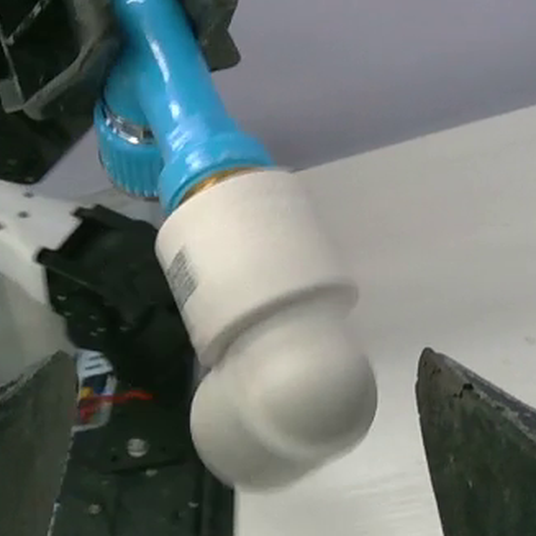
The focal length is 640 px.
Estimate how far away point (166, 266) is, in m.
0.142
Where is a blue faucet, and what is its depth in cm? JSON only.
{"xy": [168, 131], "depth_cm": 15.4}
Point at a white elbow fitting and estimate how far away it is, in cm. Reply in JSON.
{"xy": [284, 405], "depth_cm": 12.0}
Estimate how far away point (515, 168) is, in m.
0.587
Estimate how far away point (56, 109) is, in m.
0.203
